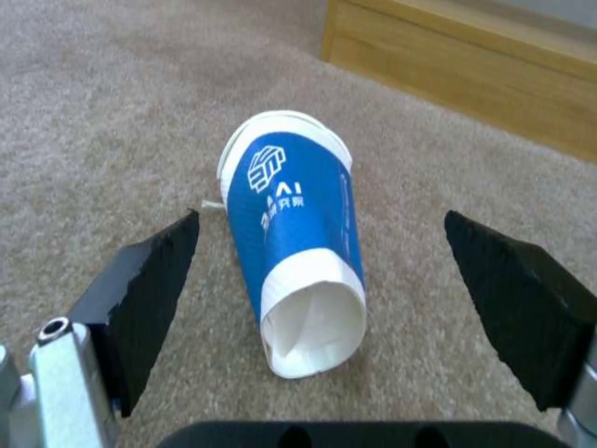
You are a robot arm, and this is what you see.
Measured in 3D, the distance from the point at (183, 198) to the point at (444, 370) is 21.0 cm.
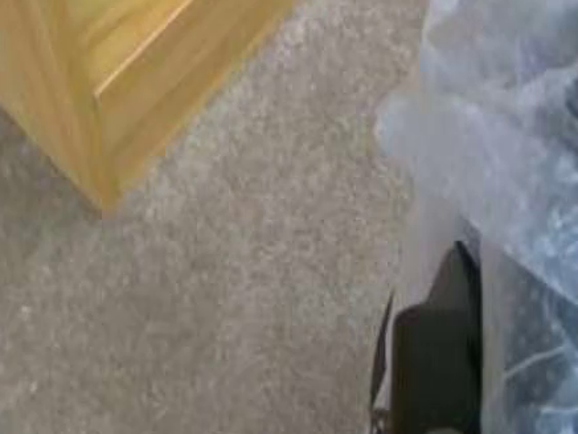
Measured in 3D, the distance from the point at (439, 308) to the point at (61, 143) is 38.7 cm.
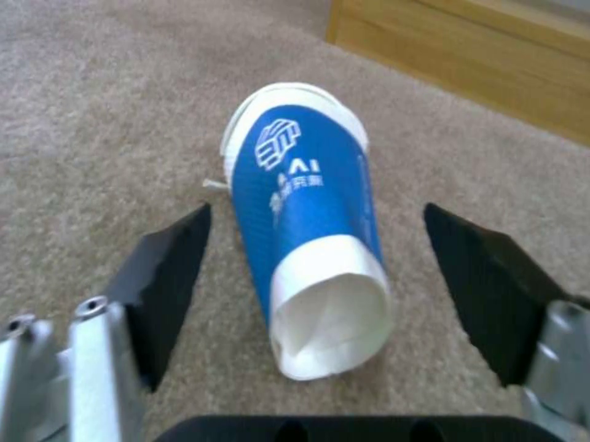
Measured in 3D, the distance from the point at (344, 223) to the point at (47, 133) is 23.8 cm.
